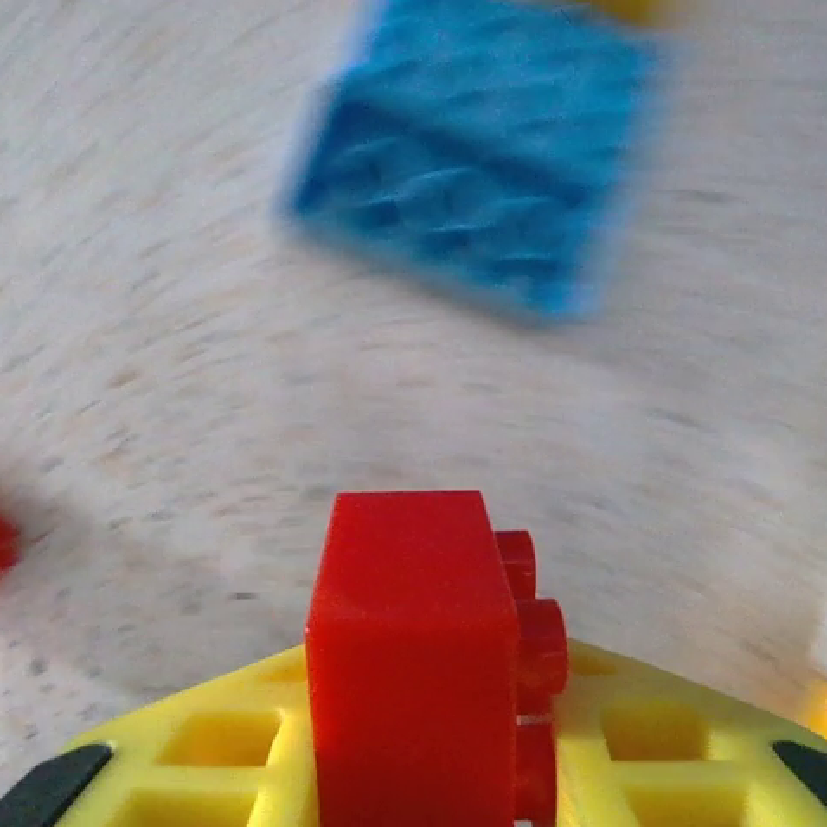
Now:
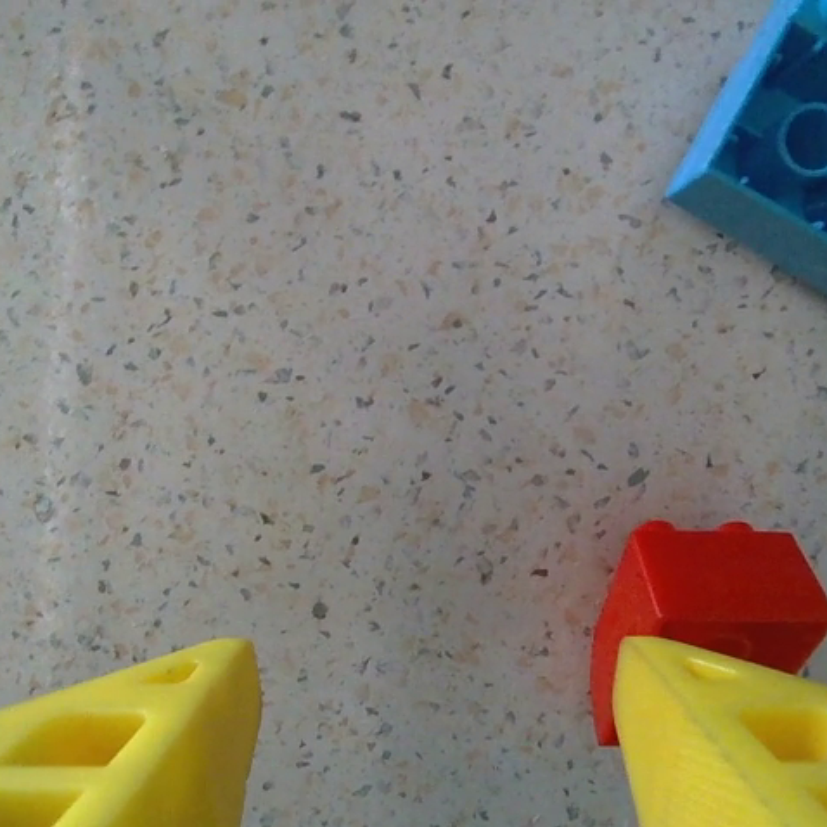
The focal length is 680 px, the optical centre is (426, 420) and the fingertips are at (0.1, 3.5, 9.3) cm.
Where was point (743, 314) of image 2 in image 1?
[395, 327]
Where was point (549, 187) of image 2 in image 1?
[196, 243]
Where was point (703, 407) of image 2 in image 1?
[373, 417]
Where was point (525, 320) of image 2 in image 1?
[193, 365]
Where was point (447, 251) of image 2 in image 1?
[103, 319]
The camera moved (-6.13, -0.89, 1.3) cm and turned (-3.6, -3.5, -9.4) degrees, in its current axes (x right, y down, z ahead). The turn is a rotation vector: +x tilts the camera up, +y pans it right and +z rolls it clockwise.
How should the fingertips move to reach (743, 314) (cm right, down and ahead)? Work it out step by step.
Same point in image 1: (395, 327)
Lens distortion: small
Without the rotation = (395, 327) rotated by (3.6, 3.5, 9.4) degrees = (456, 283)
Parallax in x = 456 - 743 = -287 px
Pixels from centre = 456 - 426 = 30 px
Depth = (focal length × move right - pixels from centre × move ahead) / parallax = (680 × (-6.13) - 30 × 1.3) / (-287) = (-4168.4 - 39) / (-287) = -4207.4 / (-287) = 14.7 cm
Right of the camera = (x - centre x) × depth / focal length = (743 - 426) × 14.7 / 680 = 6.9 cm
Down from the camera = (y - centre y) × depth / focal length = (314 - 420) × 14.7 / 680 = -2.3 cm
Offset = (right, down, depth) - fingertips = (6.9, -2.3, 14.7) - (0.1, 3.5, 9.3) = (6.8, -5.8, 5.4) cm
Would the fingertips close on that exact spot? no
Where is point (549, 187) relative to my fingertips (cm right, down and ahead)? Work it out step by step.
Same point in image 1: (196, 243)
Lens distortion: small
Without the rotation = (196, 243) rotated by (3.6, 3.5, 9.4) degrees = (272, 168)
Parallax in x = 272 - 549 = -277 px
Pixels from centre = 272 - 426 = -154 px
Depth = (focal length × move right - pixels from centre × move ahead) / parallax = (680 × (-6.13) - (-154) × 1.3) / (-277) = (-4168.4 - (-200.2)) / (-277) = -3968.2 / (-277) = 14.3 cm
Right of the camera = (x - centre x) × depth / focal length = (549 - 426) × 14.3 / 680 = 2.6 cm
Down from the camera = (y - centre y) × depth / focal length = (187 - 420) × 14.3 / 680 = -4.9 cm
Offset = (right, down, depth) - fingertips = (2.6, -4.9, 14.3) - (0.1, 3.5, 9.3) = (2.5, -8.4, 5.0) cm
Would the fingertips close on that exact spot? no
